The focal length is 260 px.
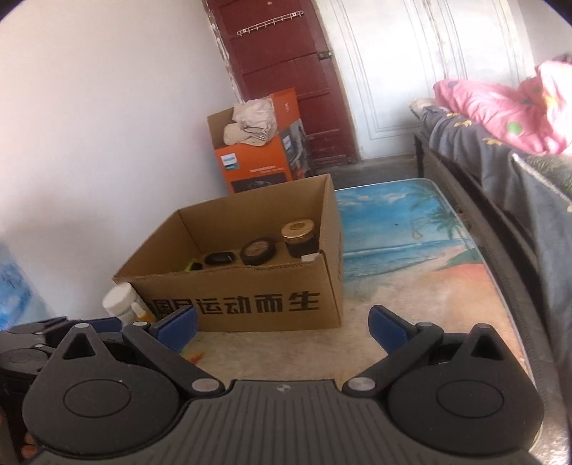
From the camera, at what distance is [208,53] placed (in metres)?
1.536

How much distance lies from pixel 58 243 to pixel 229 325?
76.1 centimetres

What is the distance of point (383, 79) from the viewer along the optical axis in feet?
5.215

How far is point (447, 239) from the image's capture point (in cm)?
35.7

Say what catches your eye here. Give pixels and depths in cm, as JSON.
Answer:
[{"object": "bed", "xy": [501, 150], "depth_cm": 39.8}, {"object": "beach-print mat", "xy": [404, 229], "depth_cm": 41.2}]

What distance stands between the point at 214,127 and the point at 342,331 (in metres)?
1.426

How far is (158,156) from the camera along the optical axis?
114.1 centimetres

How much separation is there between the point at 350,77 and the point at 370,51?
0.265m

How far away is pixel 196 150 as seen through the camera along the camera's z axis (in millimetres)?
1423

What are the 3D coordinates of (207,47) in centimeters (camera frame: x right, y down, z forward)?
(-56.8, -145.1, 152.7)

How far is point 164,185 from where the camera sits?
1175 mm

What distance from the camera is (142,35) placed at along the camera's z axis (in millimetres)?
939

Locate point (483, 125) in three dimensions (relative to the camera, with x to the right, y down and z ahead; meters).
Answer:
(0.581, -0.344, 0.558)

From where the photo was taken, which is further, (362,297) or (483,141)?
(483,141)

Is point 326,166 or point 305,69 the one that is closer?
point 305,69

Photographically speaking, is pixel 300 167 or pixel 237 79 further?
pixel 237 79

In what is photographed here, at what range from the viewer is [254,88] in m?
1.864

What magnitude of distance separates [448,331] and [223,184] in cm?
159.7
